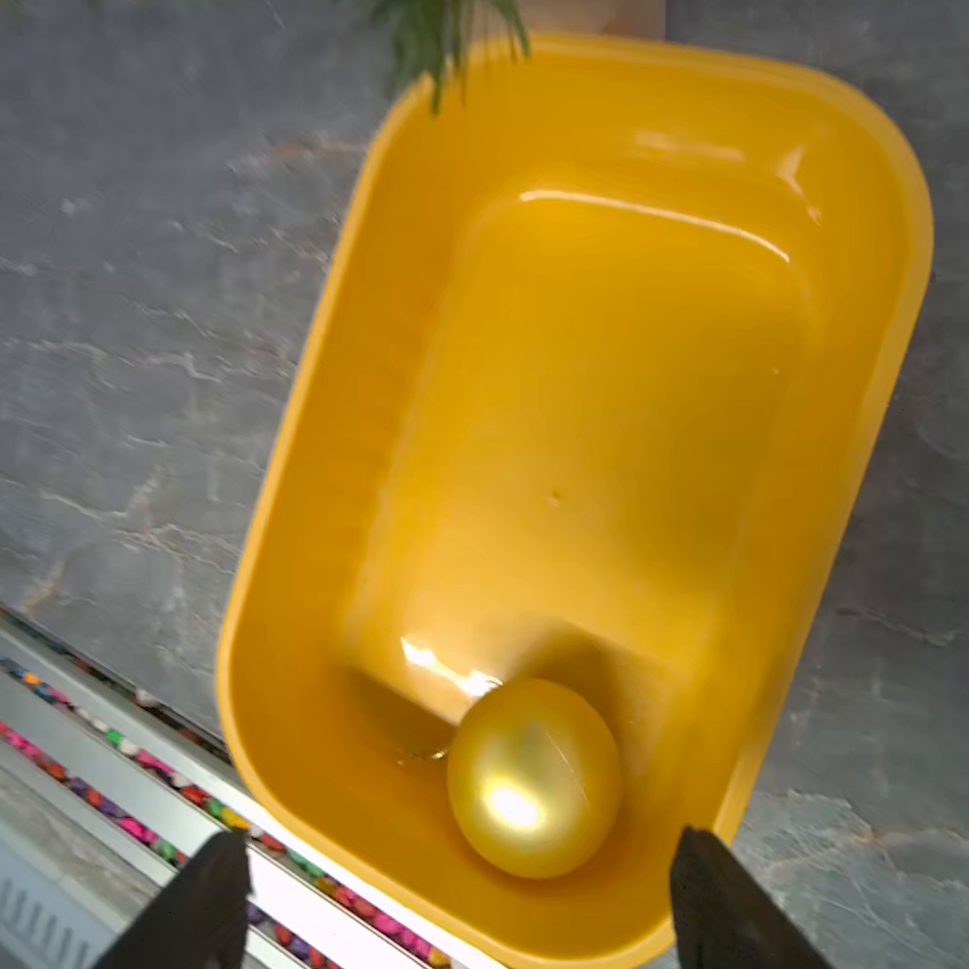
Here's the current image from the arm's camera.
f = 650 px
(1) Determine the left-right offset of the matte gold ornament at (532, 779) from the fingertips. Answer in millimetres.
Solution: Estimate: 23 mm to the right.
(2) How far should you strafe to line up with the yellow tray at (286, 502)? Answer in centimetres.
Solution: 6.0 cm to the left.
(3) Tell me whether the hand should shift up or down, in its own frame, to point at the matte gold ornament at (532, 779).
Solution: Go down.
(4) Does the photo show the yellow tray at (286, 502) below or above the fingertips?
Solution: In the photo, the yellow tray at (286, 502) is above the fingertips.
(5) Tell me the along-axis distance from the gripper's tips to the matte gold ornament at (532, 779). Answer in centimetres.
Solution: Close to 8.4 cm.
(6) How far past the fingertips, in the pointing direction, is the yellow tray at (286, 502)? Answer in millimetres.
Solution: Roughly 136 mm ahead of the tips.
